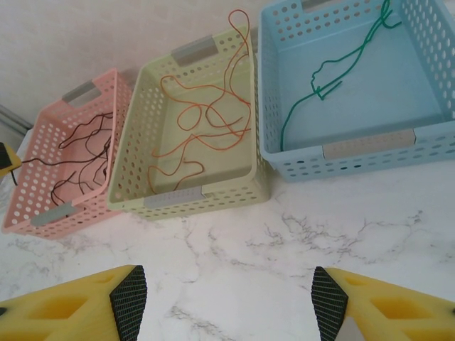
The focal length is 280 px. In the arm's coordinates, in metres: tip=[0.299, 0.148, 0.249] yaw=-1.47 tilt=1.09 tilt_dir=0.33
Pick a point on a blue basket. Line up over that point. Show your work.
Blue basket: pixel (389, 116)
Spot straight below the gripper: (326, 330)
Offset right in the image ≈ 0.122 m
Offset up in the image ≈ 0.231 m
Image right, in the arm's axes = (cos(yaw), sin(yaw)) = (cos(-1.47), sin(-1.47)) = (0.101, -0.995)
Image up, in the arm's axes = (-sin(yaw), cos(yaw)) = (0.995, 0.101)
Move = offset right · image right + offset up · image up = 0.122 · (0.101, -0.995) + 0.231 · (0.995, 0.101) = (0.242, -0.098) m
Goal = tip + move = (0.299, 0.148) + (0.242, -0.098) = (0.541, 0.050) m
Distance to move = √(0.242² + (-0.098)²) = 0.261 m
Lined up before moving (within 0.02 m)? 0.261 ≥ 0.02, so no
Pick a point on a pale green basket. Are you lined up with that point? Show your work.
Pale green basket: pixel (234, 181)
Spot straight below the gripper: (326, 330)
Offset right in the image ≈ -0.058 m
Offset up in the image ≈ 0.138 m
Image right, in the arm's axes = (cos(yaw), sin(yaw)) = (cos(-1.47), sin(-1.47)) = (0.101, -0.995)
Image up, in the arm's axes = (-sin(yaw), cos(yaw)) = (0.995, 0.101)
Move = offset right · image right + offset up · image up = -0.058 · (0.101, -0.995) + 0.138 · (0.995, 0.101) = (0.131, 0.072) m
Goal = tip + move = (0.299, 0.148) + (0.131, 0.072) = (0.430, 0.220) m
Distance to move = √(0.131² + 0.072²) = 0.149 m
Lined up (within 0.02 m)? 0.149 ≥ 0.02, so no
